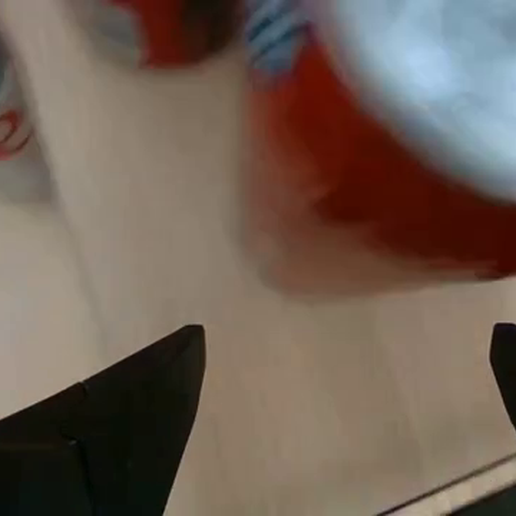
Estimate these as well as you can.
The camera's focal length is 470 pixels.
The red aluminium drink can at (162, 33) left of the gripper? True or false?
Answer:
True.
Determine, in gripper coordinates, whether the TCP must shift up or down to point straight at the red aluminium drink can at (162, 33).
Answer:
Up.
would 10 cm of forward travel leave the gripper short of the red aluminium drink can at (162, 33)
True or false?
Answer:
False.
